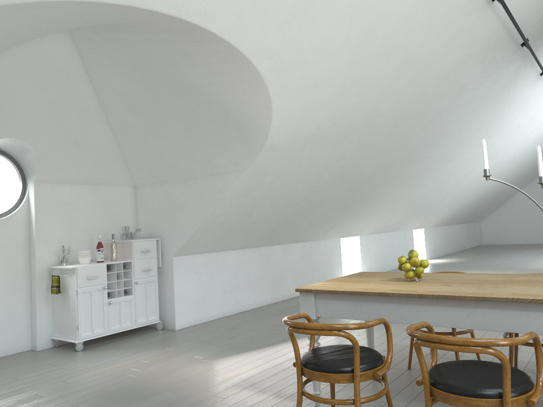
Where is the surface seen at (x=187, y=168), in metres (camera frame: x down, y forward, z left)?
(-0.26, 5.68, 1.02)

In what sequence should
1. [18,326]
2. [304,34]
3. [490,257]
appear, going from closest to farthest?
[304,34] < [18,326] < [490,257]

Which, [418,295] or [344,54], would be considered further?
[344,54]

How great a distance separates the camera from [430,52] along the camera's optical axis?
5405 millimetres

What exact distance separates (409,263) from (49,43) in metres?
3.67

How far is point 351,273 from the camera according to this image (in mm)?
23441

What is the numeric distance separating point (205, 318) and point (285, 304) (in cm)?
147

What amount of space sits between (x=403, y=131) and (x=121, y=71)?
4077 mm

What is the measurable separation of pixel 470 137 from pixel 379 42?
5.05 m

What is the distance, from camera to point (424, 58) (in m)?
5.44

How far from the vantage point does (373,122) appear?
6.04m

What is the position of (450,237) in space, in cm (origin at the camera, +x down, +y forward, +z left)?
(158, 1534, -586)

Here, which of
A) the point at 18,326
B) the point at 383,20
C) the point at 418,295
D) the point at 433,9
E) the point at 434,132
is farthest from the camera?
the point at 434,132

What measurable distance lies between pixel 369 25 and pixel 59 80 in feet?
9.99

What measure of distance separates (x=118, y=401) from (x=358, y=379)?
200 centimetres

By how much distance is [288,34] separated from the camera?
3849mm

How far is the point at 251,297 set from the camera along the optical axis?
23.2 ft

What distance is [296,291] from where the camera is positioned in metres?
3.20

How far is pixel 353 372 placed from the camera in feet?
7.90

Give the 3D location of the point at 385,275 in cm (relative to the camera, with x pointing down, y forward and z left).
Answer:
(67, 362, -88)

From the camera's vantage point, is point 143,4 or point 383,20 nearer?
point 143,4

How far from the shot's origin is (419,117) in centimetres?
674

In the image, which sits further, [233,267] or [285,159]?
[233,267]
